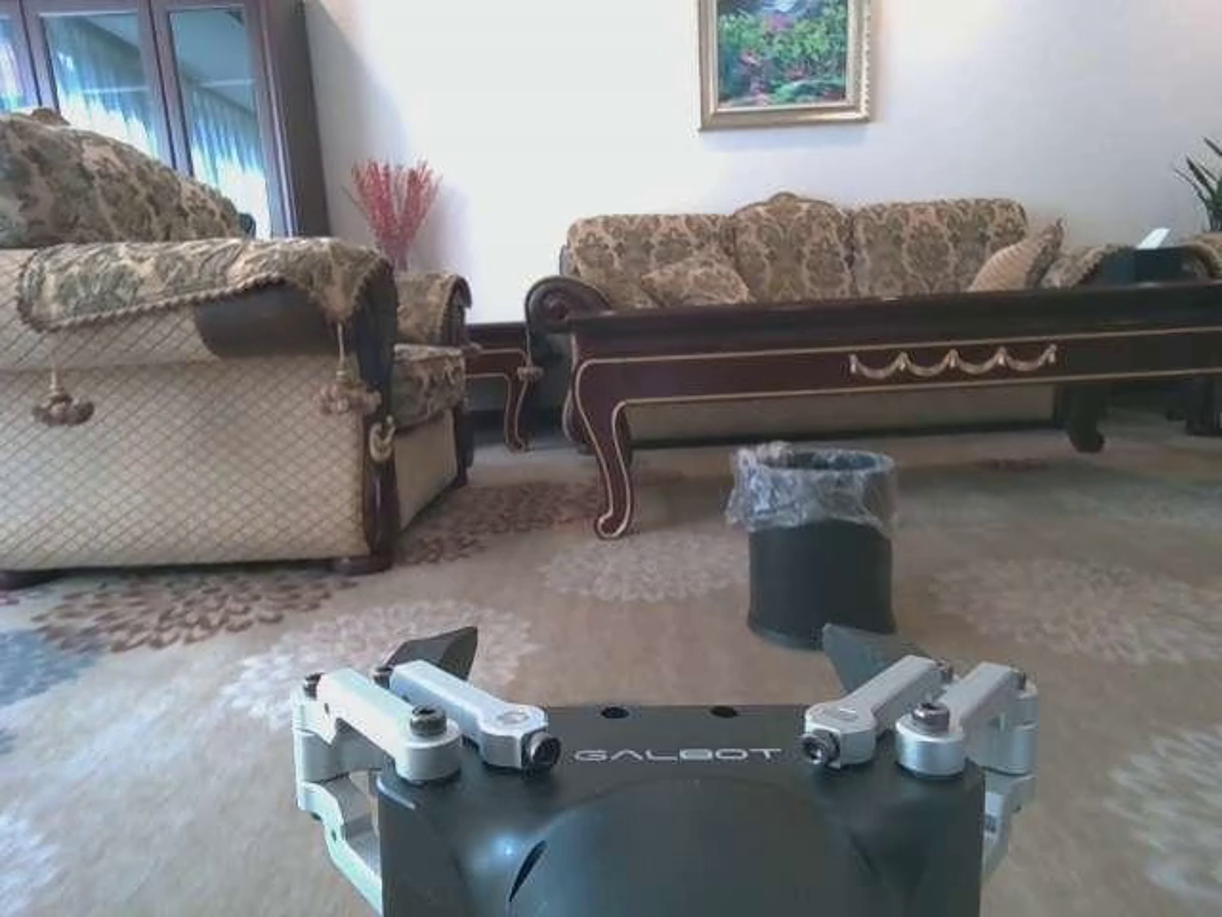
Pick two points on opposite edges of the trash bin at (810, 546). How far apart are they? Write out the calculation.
Real span ≈ 19.8 cm
Edges: (749, 546), (890, 546)
Apparent span = 890 - 749 = 141 px
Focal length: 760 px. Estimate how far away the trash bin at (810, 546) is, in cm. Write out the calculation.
Distance from the camera = focal length * real span / apparent span = 760 * 19.8 / 141 = 106.7 cm
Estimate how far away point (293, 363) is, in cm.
141.6
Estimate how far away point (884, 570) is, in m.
1.089
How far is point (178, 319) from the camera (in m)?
1.303
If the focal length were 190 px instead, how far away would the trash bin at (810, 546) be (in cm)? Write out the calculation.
Distance from the camera = focal length * real span / apparent span = 190 * 19.8 / 141 = 26.7 cm
